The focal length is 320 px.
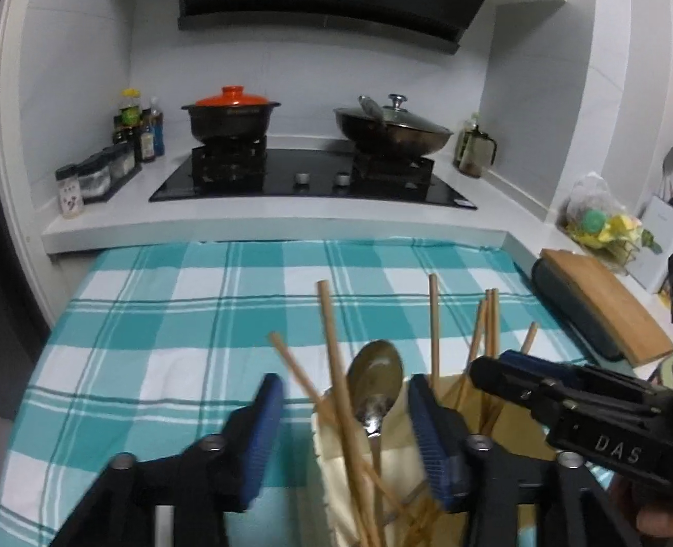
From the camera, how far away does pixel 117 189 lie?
60.8 cm

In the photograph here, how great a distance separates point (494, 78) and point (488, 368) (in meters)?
1.18

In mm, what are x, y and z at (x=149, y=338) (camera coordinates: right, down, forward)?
(-241, 79, 350)

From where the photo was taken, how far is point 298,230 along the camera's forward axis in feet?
1.85

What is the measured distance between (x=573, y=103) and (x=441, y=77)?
0.50m

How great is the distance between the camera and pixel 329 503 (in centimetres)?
12.9

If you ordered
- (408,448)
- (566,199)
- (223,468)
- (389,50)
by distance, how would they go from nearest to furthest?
(223,468), (408,448), (566,199), (389,50)

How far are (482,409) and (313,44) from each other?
1065 mm

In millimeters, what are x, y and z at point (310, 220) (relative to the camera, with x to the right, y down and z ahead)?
(-47, -95, 559)

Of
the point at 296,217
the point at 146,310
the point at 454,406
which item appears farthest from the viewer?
the point at 296,217

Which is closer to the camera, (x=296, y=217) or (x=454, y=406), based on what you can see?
(x=454, y=406)

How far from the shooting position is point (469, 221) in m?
0.64

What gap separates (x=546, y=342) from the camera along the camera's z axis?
426mm

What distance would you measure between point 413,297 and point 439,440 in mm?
405

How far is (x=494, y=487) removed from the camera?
0.06 m

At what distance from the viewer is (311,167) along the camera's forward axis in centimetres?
78.9

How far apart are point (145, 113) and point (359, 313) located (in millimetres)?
873

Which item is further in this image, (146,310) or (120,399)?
(146,310)

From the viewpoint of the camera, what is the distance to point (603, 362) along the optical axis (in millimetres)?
365

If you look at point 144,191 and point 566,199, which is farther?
point 566,199

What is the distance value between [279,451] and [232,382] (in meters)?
0.10

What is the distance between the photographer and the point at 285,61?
846mm

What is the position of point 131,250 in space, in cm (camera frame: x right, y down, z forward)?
(-37.9, -5.0, 49.7)
